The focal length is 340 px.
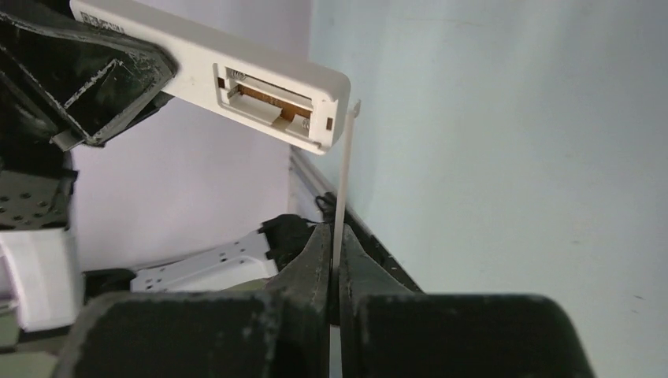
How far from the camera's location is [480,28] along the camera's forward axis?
0.306 meters

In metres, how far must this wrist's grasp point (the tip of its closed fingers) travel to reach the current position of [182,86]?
0.105

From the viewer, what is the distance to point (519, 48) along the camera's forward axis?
275mm

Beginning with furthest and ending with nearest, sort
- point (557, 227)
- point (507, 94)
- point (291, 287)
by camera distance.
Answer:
1. point (507, 94)
2. point (557, 227)
3. point (291, 287)

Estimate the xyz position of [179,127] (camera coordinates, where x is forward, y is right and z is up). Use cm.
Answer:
(68.1, -31.8, 12.6)

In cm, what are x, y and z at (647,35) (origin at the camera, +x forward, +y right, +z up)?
(20.3, 18.8, 9.4)

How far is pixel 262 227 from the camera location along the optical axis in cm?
53.0

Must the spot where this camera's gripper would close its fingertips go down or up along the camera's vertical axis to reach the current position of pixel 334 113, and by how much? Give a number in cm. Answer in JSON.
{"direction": "up", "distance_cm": 4.9}

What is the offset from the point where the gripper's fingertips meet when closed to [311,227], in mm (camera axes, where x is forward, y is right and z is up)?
(401, -40, -44)

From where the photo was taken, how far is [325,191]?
67.5 centimetres

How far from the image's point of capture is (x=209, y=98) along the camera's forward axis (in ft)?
0.543

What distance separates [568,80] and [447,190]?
159mm

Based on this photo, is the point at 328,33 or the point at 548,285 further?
the point at 328,33

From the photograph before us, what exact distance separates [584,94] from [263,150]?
0.656 m

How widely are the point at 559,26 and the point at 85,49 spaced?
12.00 inches

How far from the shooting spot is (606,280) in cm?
24.2

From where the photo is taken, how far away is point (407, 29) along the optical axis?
393 millimetres

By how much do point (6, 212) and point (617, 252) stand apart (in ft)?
1.546

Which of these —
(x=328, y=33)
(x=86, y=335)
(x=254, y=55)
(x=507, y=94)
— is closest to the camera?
(x=86, y=335)

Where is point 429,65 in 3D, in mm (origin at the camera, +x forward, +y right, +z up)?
(370, 102, 137)

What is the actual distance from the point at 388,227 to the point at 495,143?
218mm

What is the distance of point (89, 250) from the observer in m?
0.729

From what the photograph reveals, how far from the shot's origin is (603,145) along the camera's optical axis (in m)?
0.232

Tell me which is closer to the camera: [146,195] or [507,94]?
[507,94]

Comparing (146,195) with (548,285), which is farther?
(146,195)

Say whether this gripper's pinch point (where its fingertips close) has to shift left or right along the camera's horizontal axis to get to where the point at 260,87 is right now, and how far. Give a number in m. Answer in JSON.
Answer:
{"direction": "left", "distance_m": 0.035}

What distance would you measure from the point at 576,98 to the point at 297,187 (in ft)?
2.101
